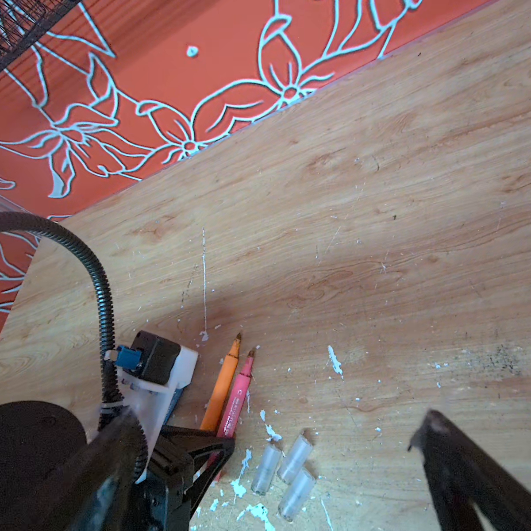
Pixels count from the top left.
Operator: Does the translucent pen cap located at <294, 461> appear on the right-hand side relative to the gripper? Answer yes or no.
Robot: Yes
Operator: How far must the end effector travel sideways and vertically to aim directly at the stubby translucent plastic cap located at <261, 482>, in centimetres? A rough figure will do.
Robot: left by 1, then down by 20
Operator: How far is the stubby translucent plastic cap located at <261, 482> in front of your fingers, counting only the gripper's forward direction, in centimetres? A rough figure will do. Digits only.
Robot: 9
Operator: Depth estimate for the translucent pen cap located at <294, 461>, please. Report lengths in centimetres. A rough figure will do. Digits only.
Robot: 27
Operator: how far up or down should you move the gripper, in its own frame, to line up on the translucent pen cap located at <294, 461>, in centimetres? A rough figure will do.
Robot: down by 18
